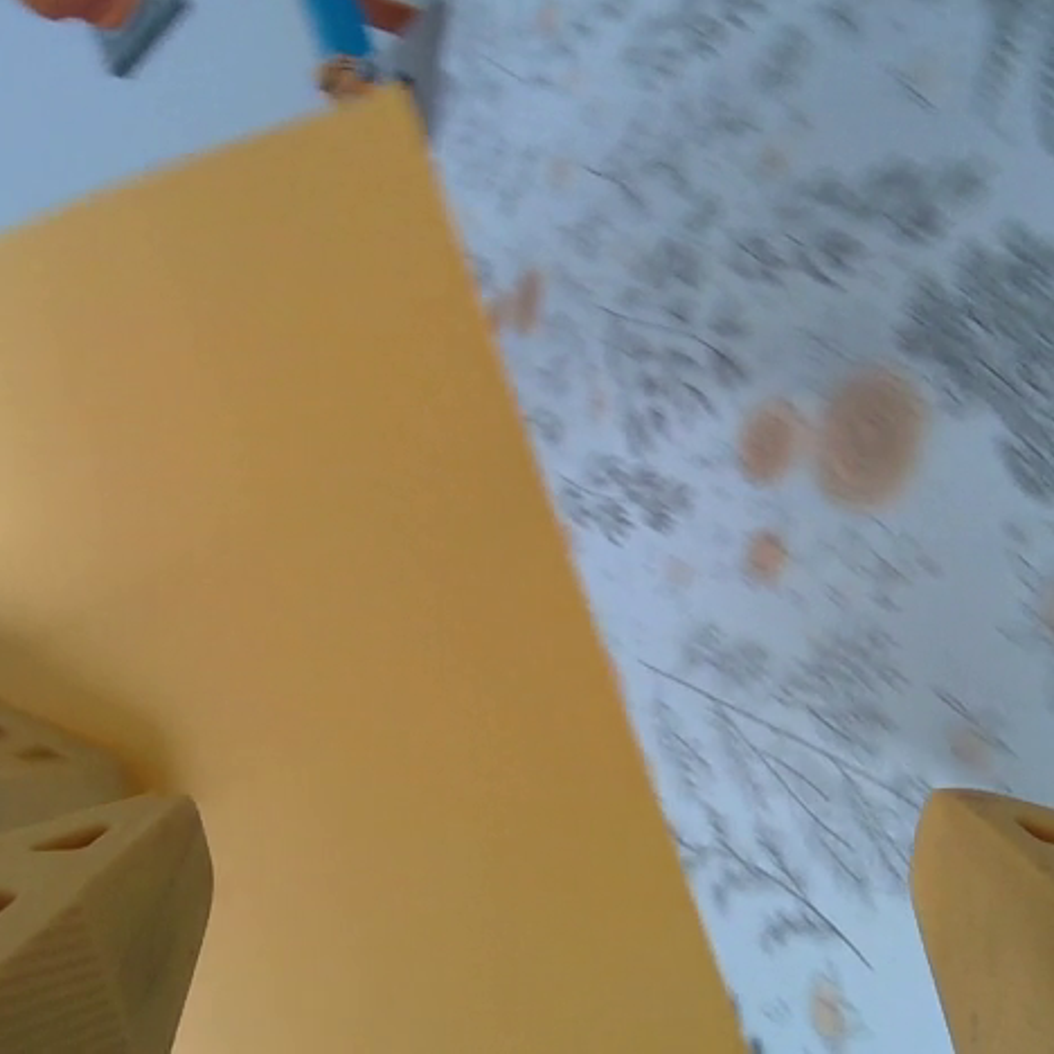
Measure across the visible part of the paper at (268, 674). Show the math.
True size: about 8.3 cm
Edge pixels: (91, 738), (571, 567)
Size in the image = sqrt((571 - 91)^2 + (738 - 567)^2) = 510 px
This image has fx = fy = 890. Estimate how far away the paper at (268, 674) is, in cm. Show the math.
Depth = focal length * true size / size in the image = 890 * 8.3 / 510 = 14.5 cm
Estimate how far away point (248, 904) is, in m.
0.14
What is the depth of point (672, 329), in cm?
34.9
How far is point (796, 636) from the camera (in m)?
0.27
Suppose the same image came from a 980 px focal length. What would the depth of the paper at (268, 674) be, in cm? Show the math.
Depth = focal length * true size / size in the image = 980 * 8.3 / 510 = 15.9 cm
